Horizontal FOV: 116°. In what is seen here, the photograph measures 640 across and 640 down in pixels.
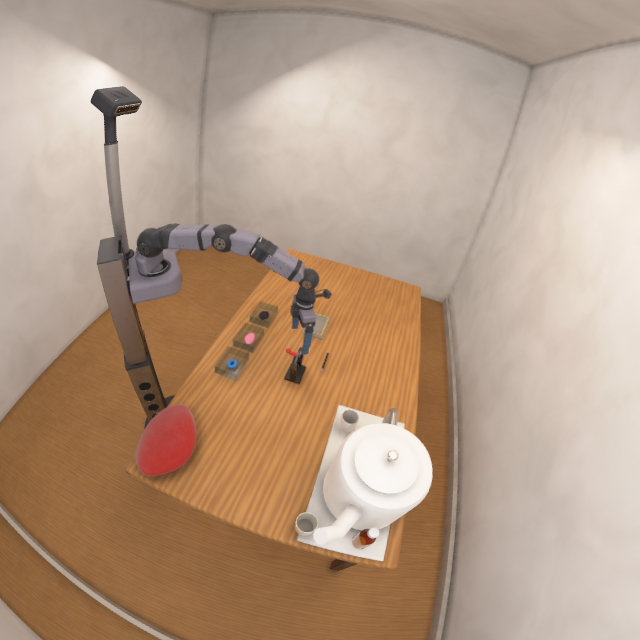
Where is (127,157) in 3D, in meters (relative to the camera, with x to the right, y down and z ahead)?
(-1.583, -1.336, 2.032)

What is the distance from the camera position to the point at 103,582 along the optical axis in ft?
3.06

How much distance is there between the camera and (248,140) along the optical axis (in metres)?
2.80

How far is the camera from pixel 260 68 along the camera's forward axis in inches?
90.88

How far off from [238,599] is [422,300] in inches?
122.53

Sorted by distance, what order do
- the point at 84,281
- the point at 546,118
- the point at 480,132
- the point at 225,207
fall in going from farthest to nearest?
the point at 225,207
the point at 480,132
the point at 84,281
the point at 546,118

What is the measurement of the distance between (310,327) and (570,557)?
4.070 ft

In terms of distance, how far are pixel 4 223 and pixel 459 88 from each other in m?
3.51

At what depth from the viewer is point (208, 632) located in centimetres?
90.1

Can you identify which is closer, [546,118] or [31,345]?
[546,118]

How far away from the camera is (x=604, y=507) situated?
573 millimetres

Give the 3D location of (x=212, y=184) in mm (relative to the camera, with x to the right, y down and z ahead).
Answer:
(-1206, -1520, 3194)

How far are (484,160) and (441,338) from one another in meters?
1.73

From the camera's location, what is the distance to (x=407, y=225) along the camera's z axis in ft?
9.67

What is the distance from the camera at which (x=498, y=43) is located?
150.2 cm

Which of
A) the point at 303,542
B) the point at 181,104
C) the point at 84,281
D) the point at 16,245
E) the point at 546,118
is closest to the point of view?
the point at 303,542

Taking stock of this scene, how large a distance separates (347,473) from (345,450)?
0.07m

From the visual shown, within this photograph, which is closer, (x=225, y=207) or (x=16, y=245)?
(x=16, y=245)

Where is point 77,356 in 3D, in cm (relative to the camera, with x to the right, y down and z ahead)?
(-189.5, 28.5, 196.1)

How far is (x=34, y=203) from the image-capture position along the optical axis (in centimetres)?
134.7

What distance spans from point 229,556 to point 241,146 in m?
3.40

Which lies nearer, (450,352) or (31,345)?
(31,345)

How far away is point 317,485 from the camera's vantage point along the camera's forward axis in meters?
0.95
